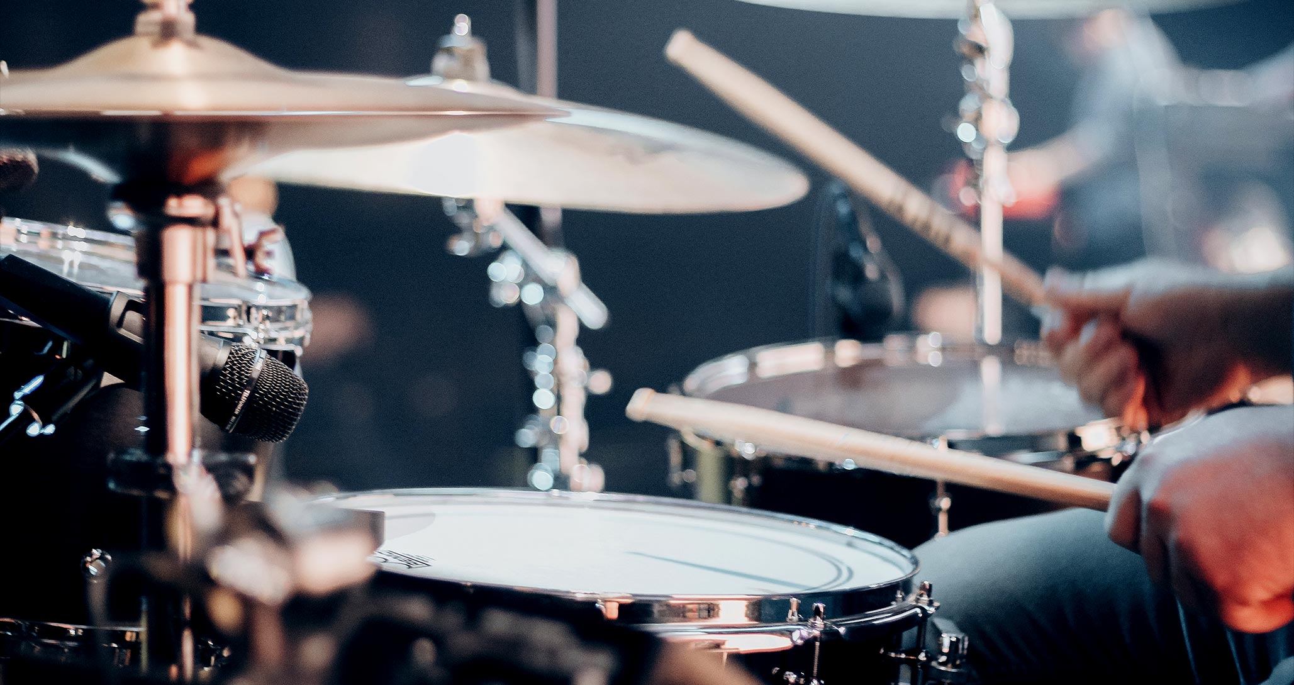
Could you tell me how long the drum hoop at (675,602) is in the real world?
32.1 cm.
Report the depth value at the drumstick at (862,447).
115.5 cm.
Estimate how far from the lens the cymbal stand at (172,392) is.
91.5 cm.
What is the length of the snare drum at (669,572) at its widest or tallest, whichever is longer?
36.9 cm.
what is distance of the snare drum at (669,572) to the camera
106.9 cm.
